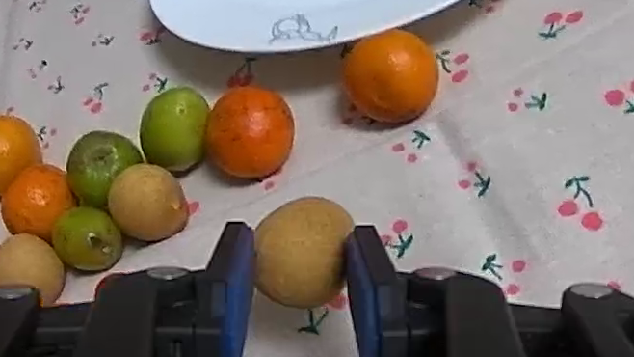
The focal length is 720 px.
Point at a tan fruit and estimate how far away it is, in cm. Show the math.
Location: (303, 251)
Edge pixels: (289, 307), (309, 197)
Span in the image = sqrt((309 - 289)**2 + (307 - 197)**2) = 112 px
Real span ~ 2.4 cm
Distance = focal length * real span / span in the image = 720 * 2.4 / 112 = 15.4 cm
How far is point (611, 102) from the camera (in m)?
0.210
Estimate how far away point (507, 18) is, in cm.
25.8
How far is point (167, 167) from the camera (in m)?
0.256
